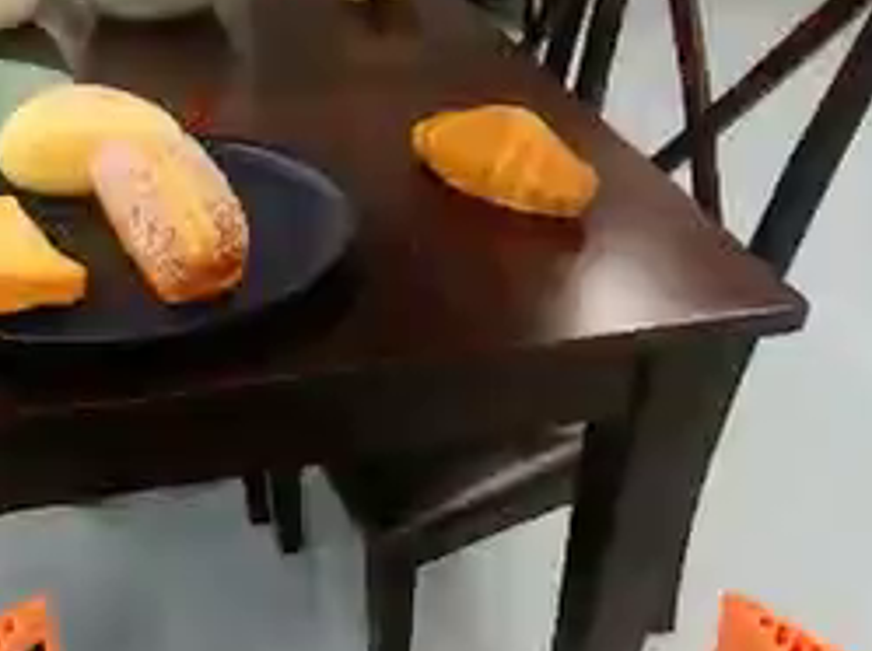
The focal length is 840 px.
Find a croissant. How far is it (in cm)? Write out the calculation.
Location: (499, 155)
Endpoints: (491, 198), (524, 109)
Span in the image = sqrt((524 - 491)^2 + (198 - 109)^2) = 95 px
Physical span ≈ 5.9 cm
Depth = focal length * physical span / span in the image = 840 * 5.9 / 95 = 52.2 cm
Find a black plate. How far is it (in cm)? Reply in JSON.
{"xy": [295, 211], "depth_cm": 51.5}
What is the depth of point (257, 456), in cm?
43.0
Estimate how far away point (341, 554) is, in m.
1.254
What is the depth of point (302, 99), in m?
0.679
